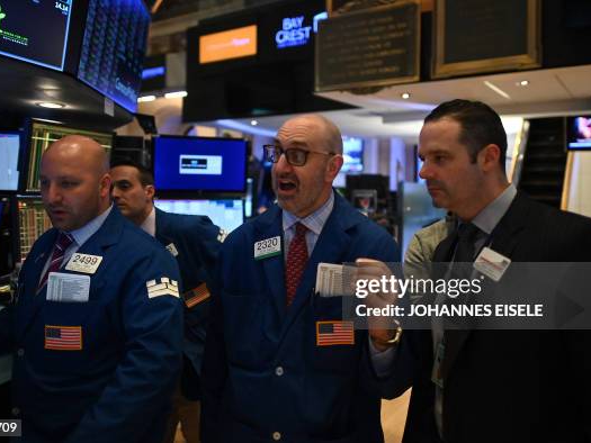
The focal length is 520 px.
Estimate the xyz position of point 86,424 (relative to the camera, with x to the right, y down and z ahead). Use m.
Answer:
(-0.58, 0.56, 1.43)

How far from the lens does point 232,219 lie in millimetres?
4210

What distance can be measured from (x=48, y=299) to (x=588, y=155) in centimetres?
847

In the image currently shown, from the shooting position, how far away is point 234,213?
4.22 m

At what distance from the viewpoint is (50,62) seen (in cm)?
229

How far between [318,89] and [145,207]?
15.6 feet

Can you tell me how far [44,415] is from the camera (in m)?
1.59

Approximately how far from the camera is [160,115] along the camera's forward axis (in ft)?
40.3

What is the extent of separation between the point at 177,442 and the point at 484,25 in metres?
5.36

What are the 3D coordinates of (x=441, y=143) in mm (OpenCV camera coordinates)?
(413, -221, 1492)

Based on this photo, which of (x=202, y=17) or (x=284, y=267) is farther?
(x=202, y=17)

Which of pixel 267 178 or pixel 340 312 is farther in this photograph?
pixel 267 178

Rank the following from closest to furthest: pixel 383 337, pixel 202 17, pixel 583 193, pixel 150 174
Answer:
pixel 383 337
pixel 150 174
pixel 583 193
pixel 202 17

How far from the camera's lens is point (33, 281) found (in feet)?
5.68

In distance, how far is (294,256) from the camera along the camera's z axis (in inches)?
69.2

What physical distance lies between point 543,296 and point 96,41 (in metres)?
2.39

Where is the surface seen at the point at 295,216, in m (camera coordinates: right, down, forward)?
(0.00, -0.02, 1.82)

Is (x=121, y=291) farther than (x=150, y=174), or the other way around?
(x=150, y=174)

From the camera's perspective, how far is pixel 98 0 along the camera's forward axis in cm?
262

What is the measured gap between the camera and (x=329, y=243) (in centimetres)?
170

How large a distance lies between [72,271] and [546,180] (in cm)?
815

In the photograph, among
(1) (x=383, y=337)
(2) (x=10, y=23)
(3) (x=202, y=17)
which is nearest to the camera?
(1) (x=383, y=337)

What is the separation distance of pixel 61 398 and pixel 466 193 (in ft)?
4.41
